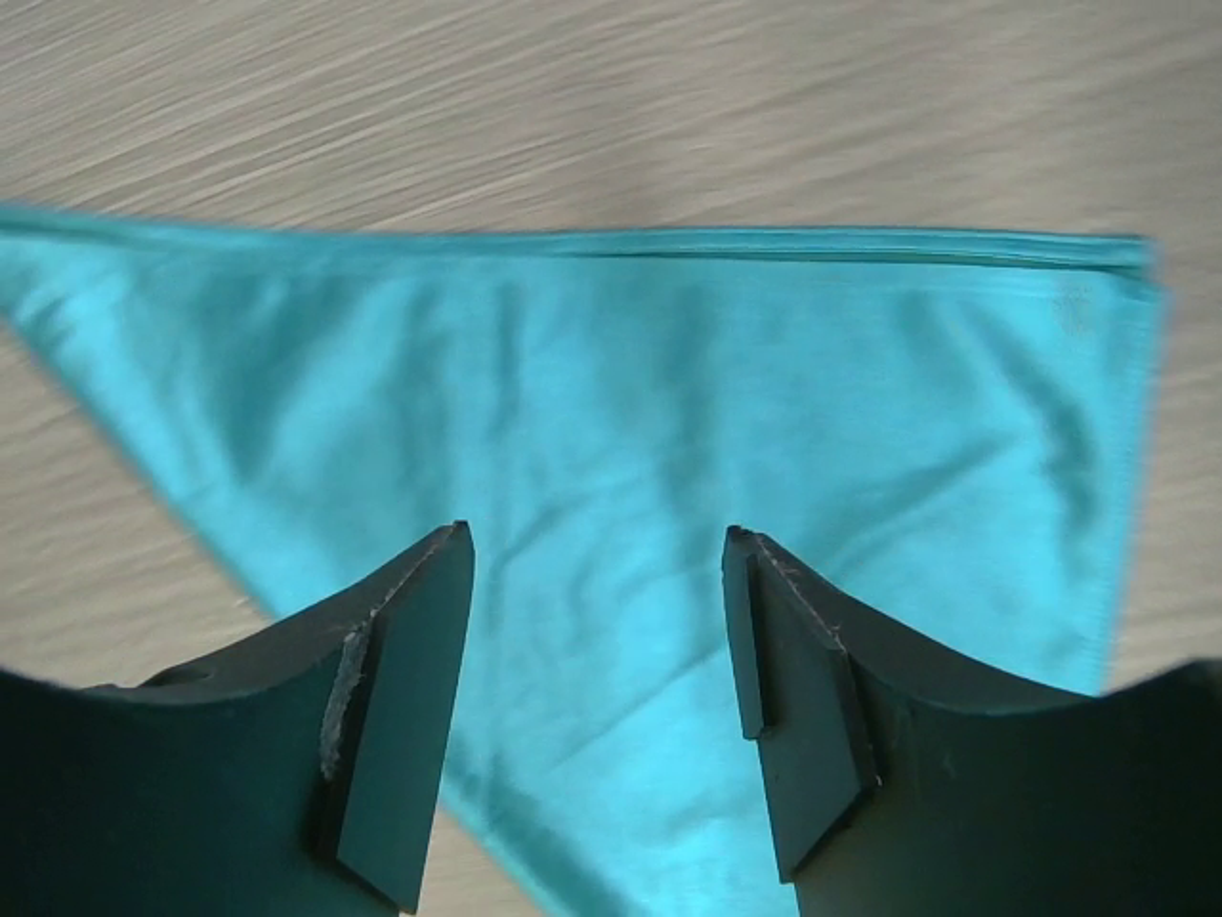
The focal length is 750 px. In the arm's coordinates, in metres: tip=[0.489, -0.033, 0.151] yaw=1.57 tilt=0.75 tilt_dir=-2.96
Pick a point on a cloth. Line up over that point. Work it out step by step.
Cloth: at (905, 402)
Spot straight below the gripper: (664, 459)
Offset right in the picture ~ 0.084 m
Offset up in the picture ~ 0.023 m
Picture right, in the arm's axes = (cos(yaw), sin(yaw)) = (cos(1.57), sin(1.57)) = (0.001, 1.000)
Picture up, in the arm's axes = (-sin(yaw), cos(yaw)) = (-1.000, 0.001)
Move = offset right * picture right + offset up * picture up = 0.084 * (0.001, 1.000) + 0.023 * (-1.000, 0.001) = (-0.023, 0.084) m
New position = tip + move = (0.489, -0.033) + (-0.023, 0.084) = (0.466, 0.051) m
Length of the move = sqrt((-0.023)**2 + 0.084**2) = 0.087 m
Lined up already (within 0.02 m)? 0.087 >= 0.02, so no
